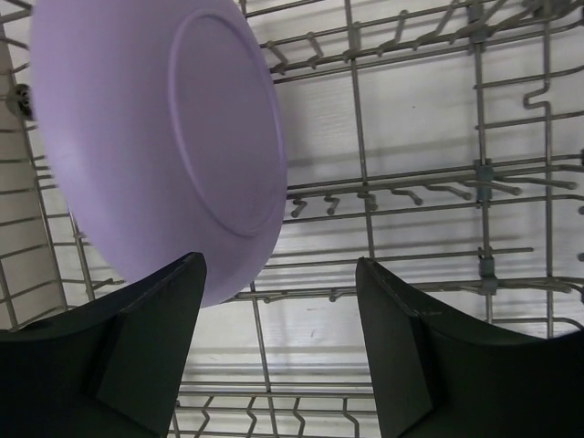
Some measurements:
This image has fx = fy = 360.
From the viewpoint of this shot, is the lavender plate at (164, 138) under 60 mm away? (yes/no)
no

Is the point at (56, 235) less than 540 mm out from the lens? (yes/no)
yes

does the point at (226, 316) sit closer to the lens than the point at (224, 281) does
(yes/no)
no

For the point at (243, 169) and the point at (299, 325), whose distance to the camera is larger?
Measured from the camera, the farther of the point at (243, 169) and the point at (299, 325) is the point at (299, 325).

